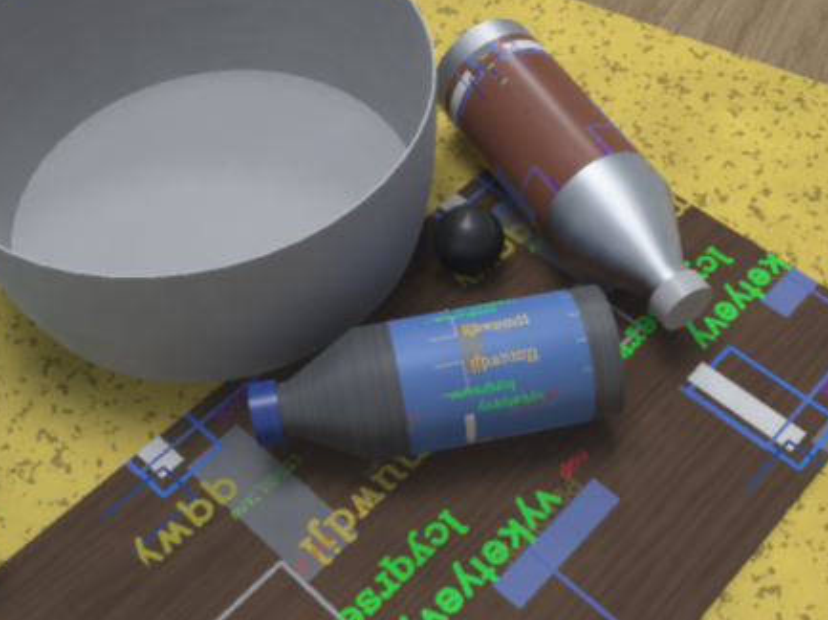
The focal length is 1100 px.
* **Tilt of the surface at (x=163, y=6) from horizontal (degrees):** 85
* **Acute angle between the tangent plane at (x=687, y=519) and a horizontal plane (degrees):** 0
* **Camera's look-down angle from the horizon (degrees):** 54
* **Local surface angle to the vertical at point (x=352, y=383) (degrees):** 56
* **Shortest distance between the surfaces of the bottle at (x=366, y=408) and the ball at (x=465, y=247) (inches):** 1.6
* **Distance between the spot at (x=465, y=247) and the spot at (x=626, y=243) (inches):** 3.4
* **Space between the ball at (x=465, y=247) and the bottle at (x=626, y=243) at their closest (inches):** 0.6
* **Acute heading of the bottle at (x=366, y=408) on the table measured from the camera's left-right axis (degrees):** 11
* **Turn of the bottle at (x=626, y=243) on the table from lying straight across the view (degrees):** 62
